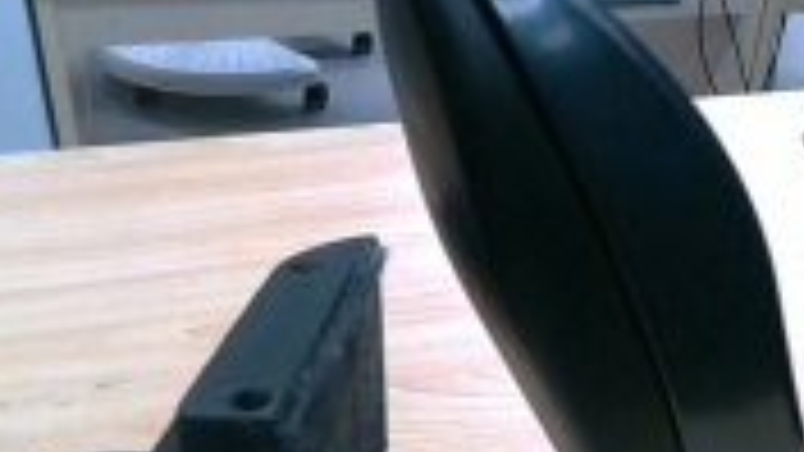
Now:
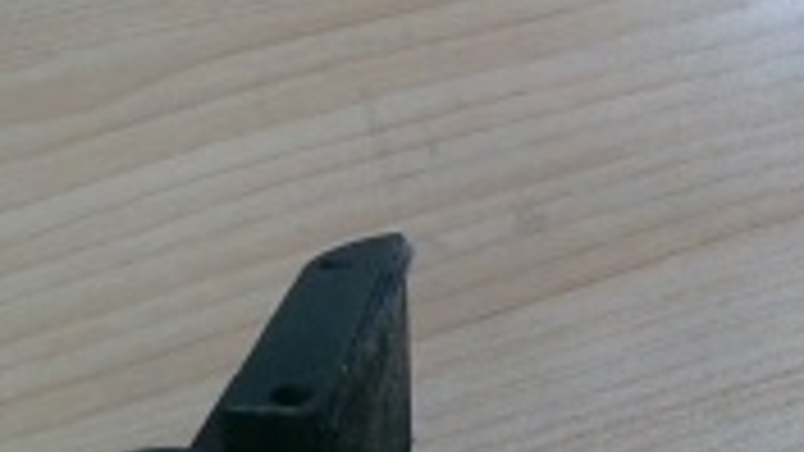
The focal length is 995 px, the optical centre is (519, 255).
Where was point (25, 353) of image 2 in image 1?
out of view
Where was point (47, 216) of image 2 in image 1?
out of view
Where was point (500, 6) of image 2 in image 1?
out of view
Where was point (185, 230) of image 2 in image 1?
out of view
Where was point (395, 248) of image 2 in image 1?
on the gripper
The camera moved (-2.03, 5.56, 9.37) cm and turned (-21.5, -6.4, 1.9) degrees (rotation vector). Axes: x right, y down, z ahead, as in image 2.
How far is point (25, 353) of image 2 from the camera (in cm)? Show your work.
Match in image 1: out of view, so can't triangulate
Depth ≈ 15.5 cm
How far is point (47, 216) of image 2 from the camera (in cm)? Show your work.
Match in image 1: out of view, so can't triangulate
Depth ≈ 17.2 cm
